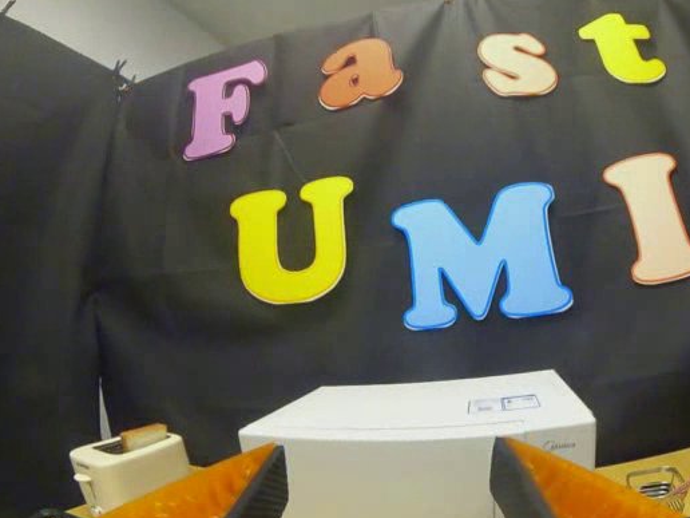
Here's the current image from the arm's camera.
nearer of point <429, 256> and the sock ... Can't see any sock.
the white microwave seen at <407, 478> depth from viewpoint ... 41 cm.
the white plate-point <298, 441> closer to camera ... Not found.
white toaster position in the image ... <129, 466>
